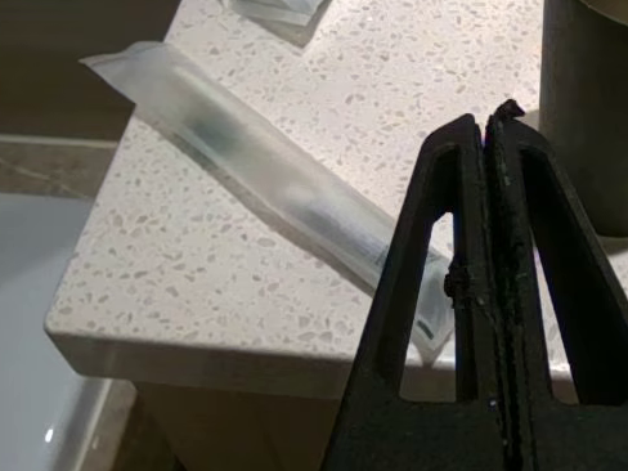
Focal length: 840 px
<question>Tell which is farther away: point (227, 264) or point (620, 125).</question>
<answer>point (227, 264)</answer>
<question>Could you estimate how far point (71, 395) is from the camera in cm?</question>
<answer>56.8</answer>
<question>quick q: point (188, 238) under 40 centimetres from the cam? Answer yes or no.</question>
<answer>yes</answer>
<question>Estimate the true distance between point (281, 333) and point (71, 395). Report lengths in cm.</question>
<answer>30.2</answer>
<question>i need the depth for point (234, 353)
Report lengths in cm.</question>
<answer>31.2</answer>
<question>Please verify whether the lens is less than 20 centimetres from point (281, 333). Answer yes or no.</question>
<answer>no</answer>
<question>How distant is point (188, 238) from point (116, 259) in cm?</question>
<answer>2.8</answer>
